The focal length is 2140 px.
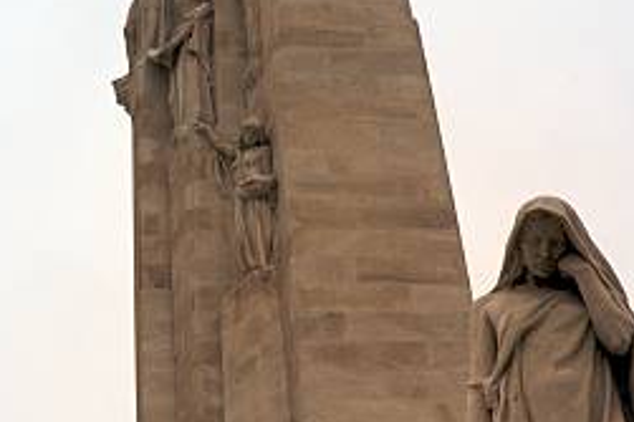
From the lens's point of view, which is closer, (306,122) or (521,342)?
(521,342)

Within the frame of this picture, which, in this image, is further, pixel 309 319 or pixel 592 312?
pixel 309 319

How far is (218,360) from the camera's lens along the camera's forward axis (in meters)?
17.6

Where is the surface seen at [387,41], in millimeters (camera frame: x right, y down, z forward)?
(598, -1440, 18384)

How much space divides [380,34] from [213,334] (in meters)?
2.97

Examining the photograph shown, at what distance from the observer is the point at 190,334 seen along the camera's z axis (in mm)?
17862

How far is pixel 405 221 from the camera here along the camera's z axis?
17.2 m

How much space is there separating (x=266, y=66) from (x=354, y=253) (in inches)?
86.0

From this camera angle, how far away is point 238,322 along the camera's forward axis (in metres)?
17.4

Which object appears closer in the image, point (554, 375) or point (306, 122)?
point (554, 375)

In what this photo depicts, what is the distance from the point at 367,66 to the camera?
18176 millimetres

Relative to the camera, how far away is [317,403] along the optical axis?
52.9 feet

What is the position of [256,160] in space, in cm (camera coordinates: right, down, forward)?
(-50, -42, 1780)

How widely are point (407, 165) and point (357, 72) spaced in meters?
1.04

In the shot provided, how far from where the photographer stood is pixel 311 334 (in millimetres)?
16490

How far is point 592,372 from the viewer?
10.6 m

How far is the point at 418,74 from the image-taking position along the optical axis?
18.3 meters

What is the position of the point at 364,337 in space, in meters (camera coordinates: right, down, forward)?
(0.37, 0.97, 16.52)

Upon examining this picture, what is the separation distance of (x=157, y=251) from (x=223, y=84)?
1.57 metres

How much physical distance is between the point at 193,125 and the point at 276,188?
1.37m

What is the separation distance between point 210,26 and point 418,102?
7.36ft
